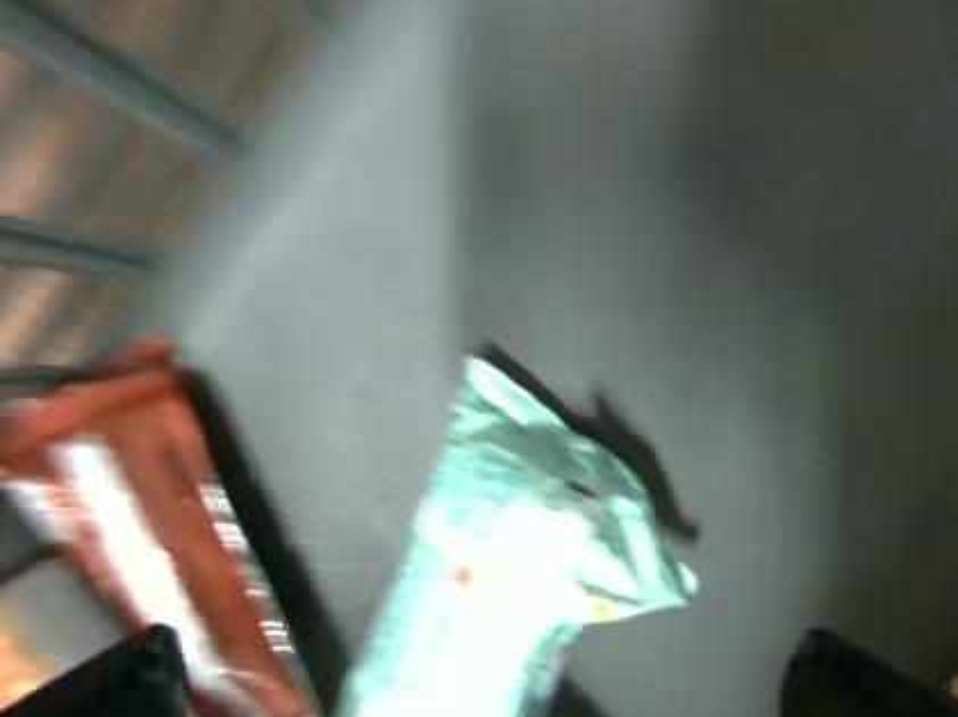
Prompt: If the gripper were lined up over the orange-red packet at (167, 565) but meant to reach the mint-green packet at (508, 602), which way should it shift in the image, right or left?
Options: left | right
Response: right

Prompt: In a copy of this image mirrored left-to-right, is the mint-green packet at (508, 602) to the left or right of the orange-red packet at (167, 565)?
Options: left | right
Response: left

